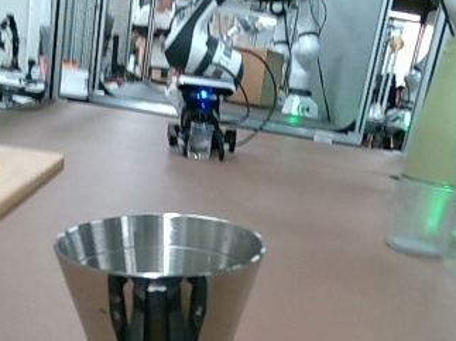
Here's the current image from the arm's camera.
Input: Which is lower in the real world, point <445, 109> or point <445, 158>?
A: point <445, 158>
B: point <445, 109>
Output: A
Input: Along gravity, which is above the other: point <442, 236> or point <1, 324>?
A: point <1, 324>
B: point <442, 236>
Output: B
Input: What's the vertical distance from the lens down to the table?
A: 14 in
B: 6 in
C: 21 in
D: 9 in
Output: B
